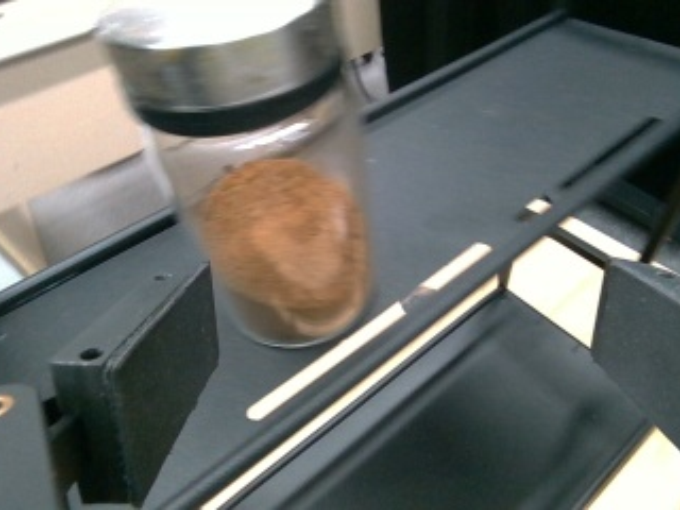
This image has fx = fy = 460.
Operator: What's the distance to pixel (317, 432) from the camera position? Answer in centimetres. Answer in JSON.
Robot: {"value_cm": 44.0}
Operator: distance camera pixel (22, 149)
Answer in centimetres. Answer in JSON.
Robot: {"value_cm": 125.4}
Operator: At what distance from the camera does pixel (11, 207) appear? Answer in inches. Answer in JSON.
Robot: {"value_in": 52.2}
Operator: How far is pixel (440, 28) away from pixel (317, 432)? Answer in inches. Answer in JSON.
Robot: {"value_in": 36.2}
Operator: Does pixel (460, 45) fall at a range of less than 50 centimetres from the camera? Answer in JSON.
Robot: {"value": false}
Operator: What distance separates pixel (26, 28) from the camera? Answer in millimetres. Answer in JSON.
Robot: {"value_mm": 1165}
